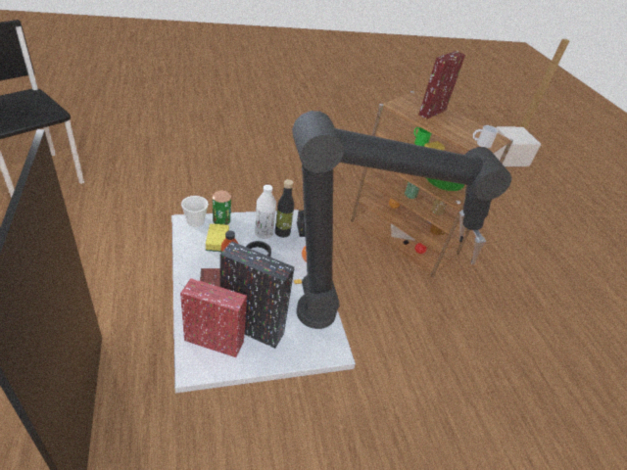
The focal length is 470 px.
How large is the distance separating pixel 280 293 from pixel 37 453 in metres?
1.26

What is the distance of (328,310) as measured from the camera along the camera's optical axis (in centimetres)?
139.3

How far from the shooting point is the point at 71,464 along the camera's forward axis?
150.1 cm

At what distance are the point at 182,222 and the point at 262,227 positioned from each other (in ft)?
0.98

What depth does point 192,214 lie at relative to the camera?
164.4 cm

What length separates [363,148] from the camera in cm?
104.6

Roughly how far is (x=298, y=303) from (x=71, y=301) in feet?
2.65

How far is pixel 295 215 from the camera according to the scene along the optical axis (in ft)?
5.98

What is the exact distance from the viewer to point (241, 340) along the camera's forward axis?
131.8cm

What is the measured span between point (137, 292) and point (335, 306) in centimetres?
134.6

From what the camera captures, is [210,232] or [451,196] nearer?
[210,232]

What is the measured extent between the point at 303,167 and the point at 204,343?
1.945 ft

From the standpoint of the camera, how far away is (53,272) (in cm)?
142.6

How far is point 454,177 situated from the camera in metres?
1.15

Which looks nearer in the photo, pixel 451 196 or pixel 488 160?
pixel 488 160

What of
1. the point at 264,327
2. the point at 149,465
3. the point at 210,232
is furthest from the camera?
the point at 149,465

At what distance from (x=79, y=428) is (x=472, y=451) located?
1.54m

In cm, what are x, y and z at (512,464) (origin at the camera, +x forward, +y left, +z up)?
(194.0, -83.1, -95.7)

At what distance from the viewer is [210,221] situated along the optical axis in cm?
173.0

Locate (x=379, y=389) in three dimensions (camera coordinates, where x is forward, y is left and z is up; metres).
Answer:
(2.117, -0.301, -0.702)

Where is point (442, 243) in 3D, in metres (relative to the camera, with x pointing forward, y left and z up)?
(2.679, -0.742, -0.048)

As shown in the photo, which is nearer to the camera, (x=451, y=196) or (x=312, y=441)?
(x=312, y=441)

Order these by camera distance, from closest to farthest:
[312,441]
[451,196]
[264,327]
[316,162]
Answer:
[316,162] < [264,327] < [312,441] < [451,196]
